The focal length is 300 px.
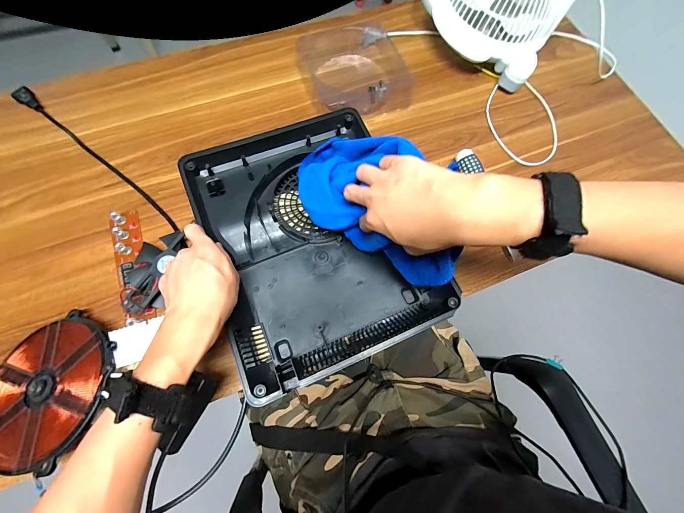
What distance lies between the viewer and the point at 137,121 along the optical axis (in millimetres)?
505

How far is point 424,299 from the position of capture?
0.40 meters

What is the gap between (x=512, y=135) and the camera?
528 millimetres

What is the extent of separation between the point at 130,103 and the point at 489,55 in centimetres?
64.9

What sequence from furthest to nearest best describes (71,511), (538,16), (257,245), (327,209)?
(538,16)
(257,245)
(327,209)
(71,511)

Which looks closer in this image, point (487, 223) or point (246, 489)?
point (487, 223)

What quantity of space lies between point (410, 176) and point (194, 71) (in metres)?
0.52

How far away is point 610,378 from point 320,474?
1.568 ft

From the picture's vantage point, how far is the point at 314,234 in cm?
42.2

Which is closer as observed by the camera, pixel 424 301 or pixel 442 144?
pixel 424 301

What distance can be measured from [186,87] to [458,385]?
2.416 feet

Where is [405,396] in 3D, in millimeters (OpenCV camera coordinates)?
(112, 248, 523)

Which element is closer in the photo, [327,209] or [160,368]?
[160,368]

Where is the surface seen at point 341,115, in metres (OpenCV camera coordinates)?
(0.000, -0.222, 0.466)

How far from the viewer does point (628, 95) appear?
59.5 centimetres

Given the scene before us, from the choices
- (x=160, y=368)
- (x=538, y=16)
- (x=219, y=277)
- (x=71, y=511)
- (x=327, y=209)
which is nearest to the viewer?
(x=71, y=511)

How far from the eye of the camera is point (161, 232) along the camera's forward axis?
0.43 metres

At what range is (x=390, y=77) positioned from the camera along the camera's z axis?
1.826 feet

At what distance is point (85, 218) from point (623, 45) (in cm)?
98.9

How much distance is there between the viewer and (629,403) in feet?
1.47

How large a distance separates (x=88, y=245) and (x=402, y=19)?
709mm

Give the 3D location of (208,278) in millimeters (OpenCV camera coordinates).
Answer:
(-139, 22, 307)

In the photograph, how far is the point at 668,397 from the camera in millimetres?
404
